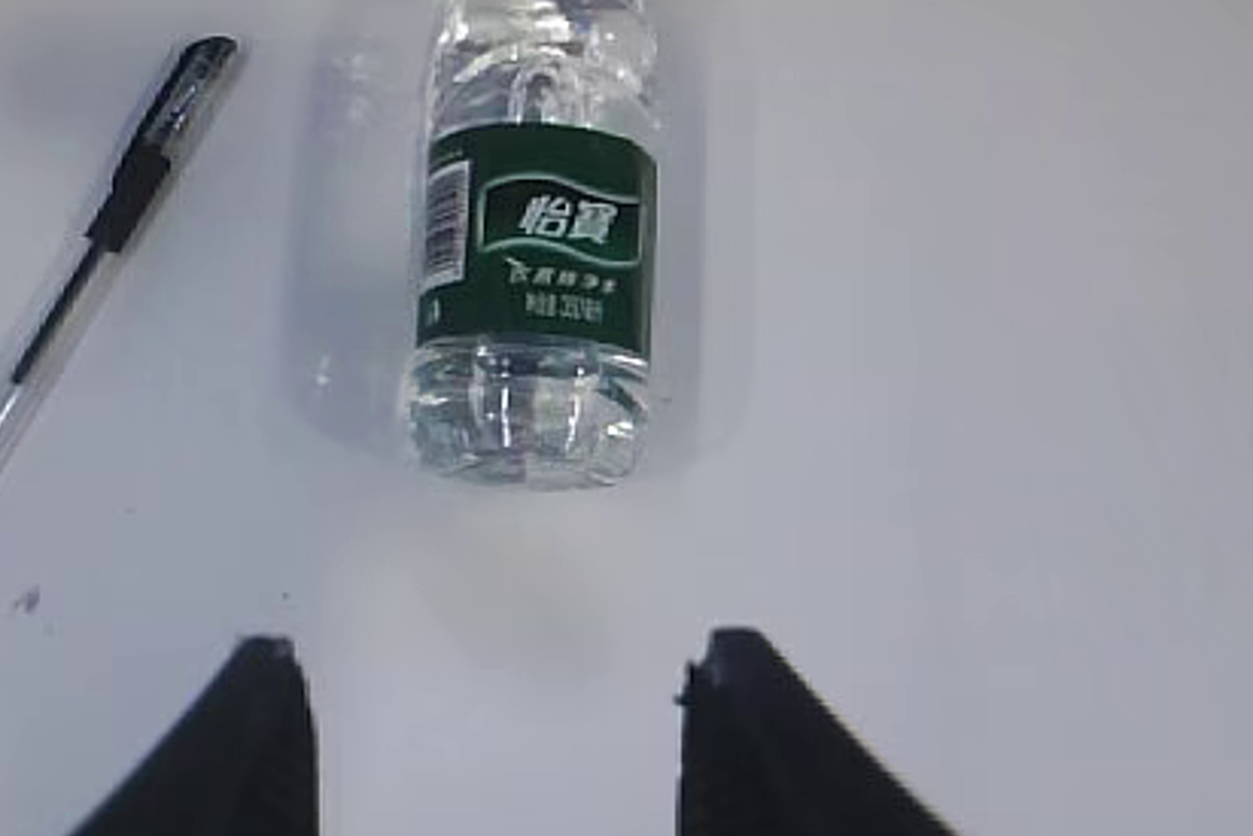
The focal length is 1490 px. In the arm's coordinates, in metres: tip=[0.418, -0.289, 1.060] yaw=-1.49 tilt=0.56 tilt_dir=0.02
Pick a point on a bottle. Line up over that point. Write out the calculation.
Bottle: at (539, 186)
Spot straight below the gripper: (439, 598)
Error right in the image ≈ 0.024 m
Error up in the image ≈ 0.098 m
Image right, in the arm's axes = (cos(yaw), sin(yaw)) = (cos(-1.49), sin(-1.49)) = (0.081, -0.997)
Image up, in the arm's axes = (-sin(yaw), cos(yaw)) = (0.997, 0.081)
Move = error right · image right + error up · image up = 0.024 · (0.081, -0.997) + 0.098 · (0.997, 0.081) = (0.100, -0.016) m
Target = tip + move = (0.418, -0.289) + (0.100, -0.016) = (0.518, -0.305) m
Length of the move = √(0.100² + (-0.016)²) = 0.101 m
Already lined up (within 0.02 m)? 0.101 ≥ 0.02, so no
